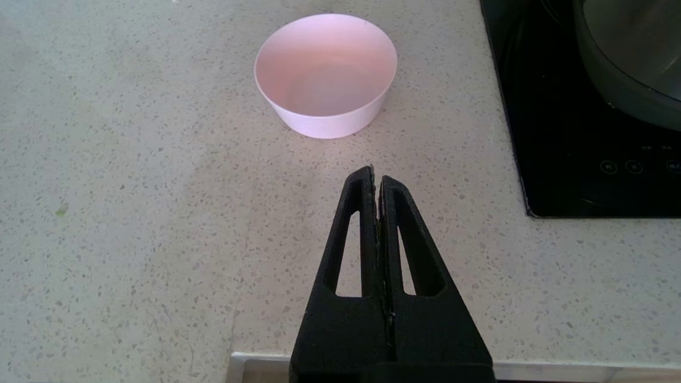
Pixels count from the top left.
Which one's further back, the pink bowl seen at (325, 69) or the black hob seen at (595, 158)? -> I think the pink bowl.
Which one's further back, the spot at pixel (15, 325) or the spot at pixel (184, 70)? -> I think the spot at pixel (184, 70).
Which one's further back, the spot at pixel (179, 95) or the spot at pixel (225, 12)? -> I think the spot at pixel (225, 12).
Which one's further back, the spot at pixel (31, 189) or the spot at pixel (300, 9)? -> I think the spot at pixel (300, 9).
